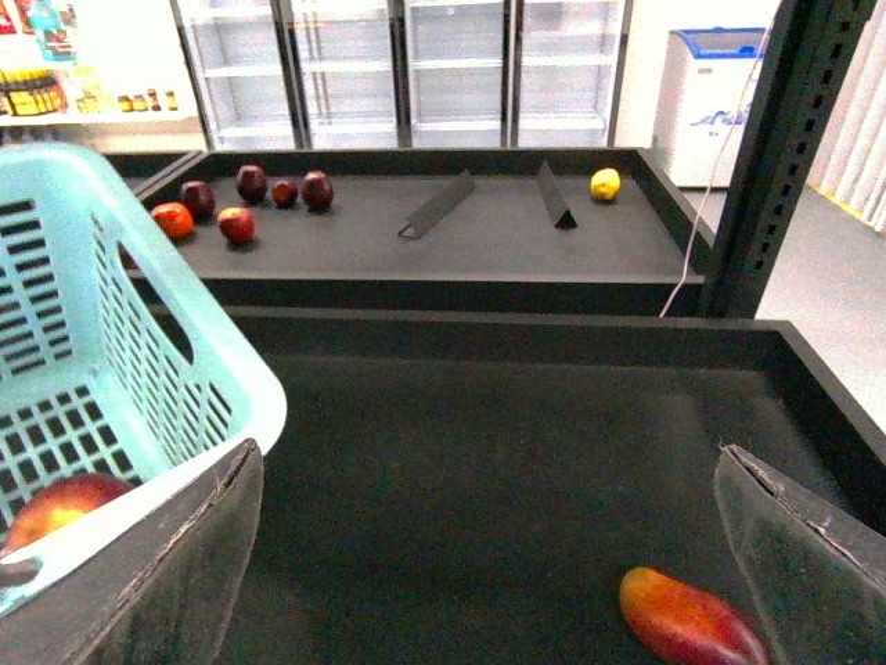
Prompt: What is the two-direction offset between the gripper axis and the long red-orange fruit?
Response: Right by 18.9 cm / down by 34.2 cm.

